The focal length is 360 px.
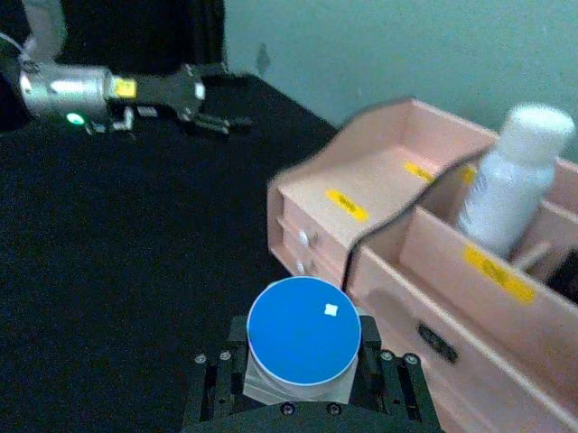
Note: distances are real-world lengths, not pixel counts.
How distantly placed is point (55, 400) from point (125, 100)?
0.906ft

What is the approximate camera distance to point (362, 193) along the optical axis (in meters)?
0.334

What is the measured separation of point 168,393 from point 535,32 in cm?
45.5

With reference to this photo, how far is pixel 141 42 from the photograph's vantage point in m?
0.856

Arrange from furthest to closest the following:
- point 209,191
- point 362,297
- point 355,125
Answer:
point 209,191, point 355,125, point 362,297

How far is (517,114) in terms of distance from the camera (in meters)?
0.219

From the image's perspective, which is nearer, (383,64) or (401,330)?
(401,330)

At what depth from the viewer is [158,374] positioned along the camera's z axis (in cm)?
27.6

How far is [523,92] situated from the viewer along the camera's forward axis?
1.186 ft

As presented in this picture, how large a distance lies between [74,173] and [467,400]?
0.524m

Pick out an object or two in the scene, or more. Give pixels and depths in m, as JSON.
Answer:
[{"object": "blue lid", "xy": [303, 329], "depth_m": 0.148}]

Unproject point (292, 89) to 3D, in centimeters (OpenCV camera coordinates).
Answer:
(1.1, -26.7, 74.6)

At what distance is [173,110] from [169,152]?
0.632 feet

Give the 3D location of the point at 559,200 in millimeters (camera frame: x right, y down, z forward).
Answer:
(227, -13, 293)

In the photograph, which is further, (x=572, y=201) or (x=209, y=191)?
(x=209, y=191)

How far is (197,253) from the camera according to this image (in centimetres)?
38.2

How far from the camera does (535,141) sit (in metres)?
0.210

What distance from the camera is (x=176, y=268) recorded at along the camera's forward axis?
0.363 meters
